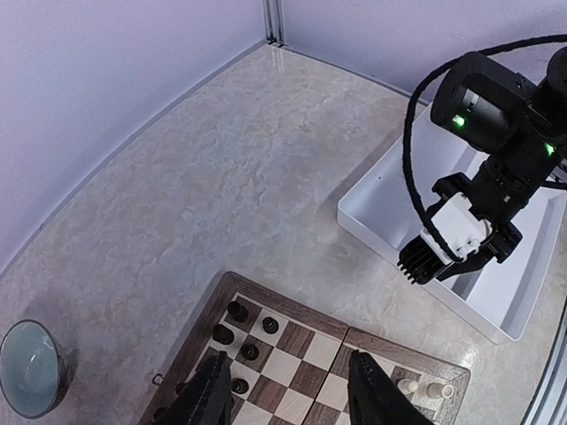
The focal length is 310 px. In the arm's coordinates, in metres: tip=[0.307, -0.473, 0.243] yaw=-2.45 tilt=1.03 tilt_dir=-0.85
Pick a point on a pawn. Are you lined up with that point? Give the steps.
Pawn: pixel (270, 325)
Where the gripper would land, going straight down: (299, 383)
Error right in the image ≈ -0.027 m
Error up in the image ≈ 0.057 m
Image right, in the arm's axes = (cos(yaw), sin(yaw)) = (cos(-2.45), sin(-2.45)) = (-0.770, -0.638)
Image up, in the arm's axes = (-sin(yaw), cos(yaw)) = (0.638, -0.770)
Move = error right * image right + error up * image up = -0.027 * (-0.770, -0.638) + 0.057 * (0.638, -0.770) = (0.057, -0.027) m
Goal = tip + move = (0.307, -0.473) + (0.057, -0.027) = (0.364, -0.500) m
Distance to move = sqrt(0.057^2 + (-0.027)^2) = 0.063 m
Lined up (within 0.02 m)? 0.063 >= 0.02, so no
